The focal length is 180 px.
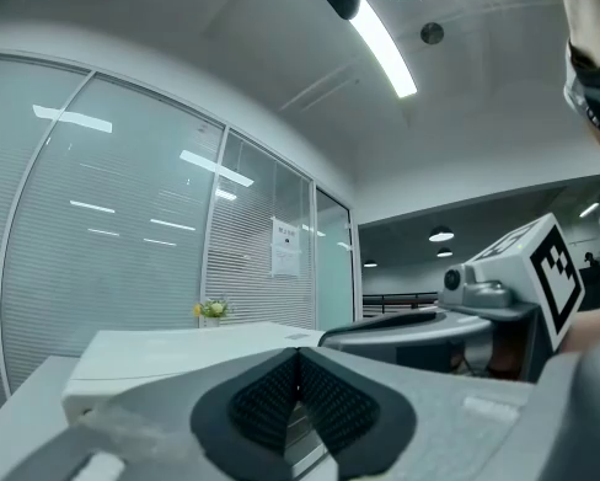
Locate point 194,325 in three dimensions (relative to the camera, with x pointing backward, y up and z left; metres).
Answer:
(-0.896, -0.478, 0.595)

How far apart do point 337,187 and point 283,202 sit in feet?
3.619

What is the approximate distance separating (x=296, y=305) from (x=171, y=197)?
124.2 centimetres

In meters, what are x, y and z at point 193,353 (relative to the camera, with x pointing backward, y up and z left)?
(-0.208, -0.156, 0.147)

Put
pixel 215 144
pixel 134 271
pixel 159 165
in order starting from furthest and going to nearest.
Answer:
pixel 215 144 → pixel 159 165 → pixel 134 271

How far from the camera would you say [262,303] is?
126.9 centimetres

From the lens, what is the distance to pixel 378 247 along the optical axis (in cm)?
426.4

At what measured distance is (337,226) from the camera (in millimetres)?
2368

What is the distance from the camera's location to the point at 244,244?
1.248 m

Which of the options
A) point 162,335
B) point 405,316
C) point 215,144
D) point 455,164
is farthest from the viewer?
point 455,164

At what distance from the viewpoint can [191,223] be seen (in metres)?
1.000

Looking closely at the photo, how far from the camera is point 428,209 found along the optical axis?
2.138 m

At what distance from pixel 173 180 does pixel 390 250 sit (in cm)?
428.8

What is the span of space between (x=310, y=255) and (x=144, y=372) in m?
1.679

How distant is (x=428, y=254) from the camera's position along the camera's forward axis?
368.7cm

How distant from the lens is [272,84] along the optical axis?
1.840 meters

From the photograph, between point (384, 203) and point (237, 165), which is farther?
point (384, 203)

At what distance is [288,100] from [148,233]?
2.180 metres

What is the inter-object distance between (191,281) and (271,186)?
1.000 m

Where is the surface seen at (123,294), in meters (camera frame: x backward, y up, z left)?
(-0.663, -0.253, 0.858)

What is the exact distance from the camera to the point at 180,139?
1013 millimetres

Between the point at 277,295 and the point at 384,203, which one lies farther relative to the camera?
the point at 384,203
